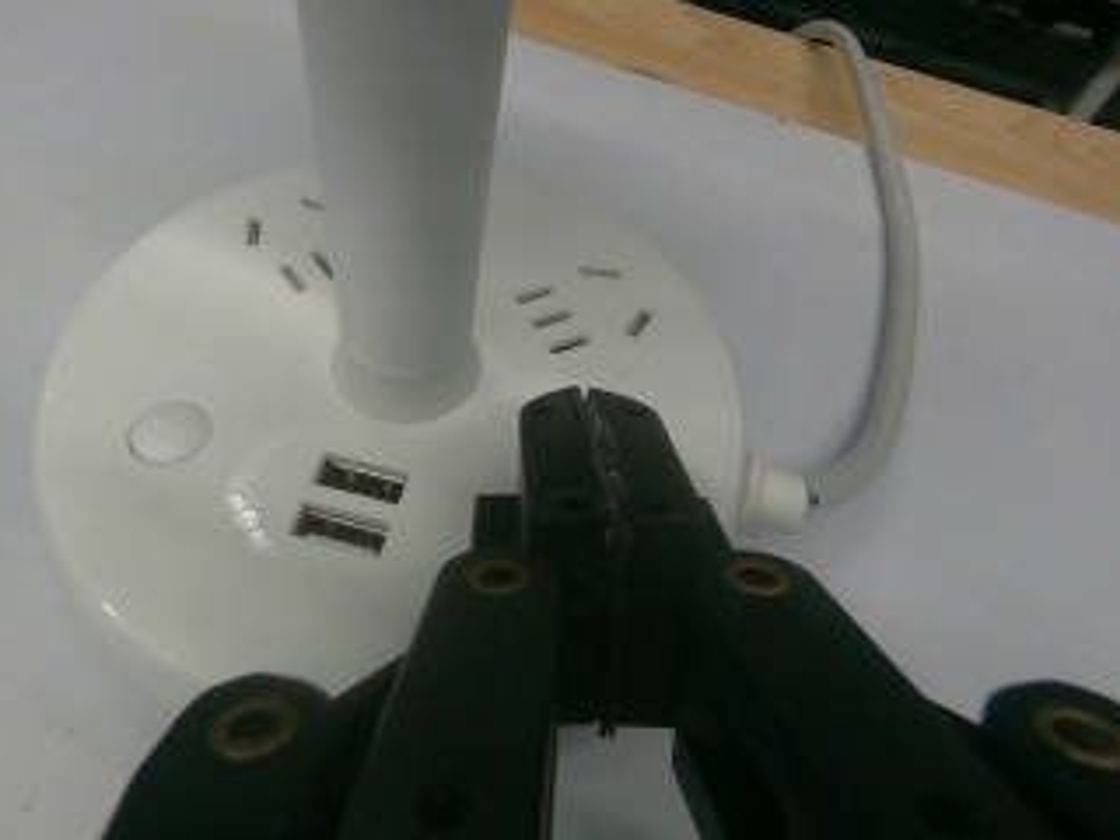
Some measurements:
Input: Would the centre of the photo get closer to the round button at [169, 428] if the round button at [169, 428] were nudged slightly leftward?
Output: no
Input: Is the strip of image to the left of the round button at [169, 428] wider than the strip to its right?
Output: no
